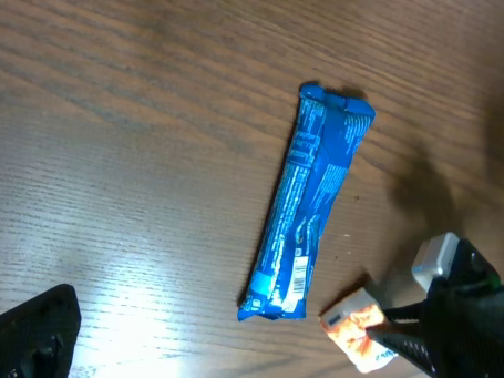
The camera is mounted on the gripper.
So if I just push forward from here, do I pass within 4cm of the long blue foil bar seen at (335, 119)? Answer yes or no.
No
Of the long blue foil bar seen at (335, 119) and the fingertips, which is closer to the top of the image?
The long blue foil bar seen at (335, 119)
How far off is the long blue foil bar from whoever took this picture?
26.9cm
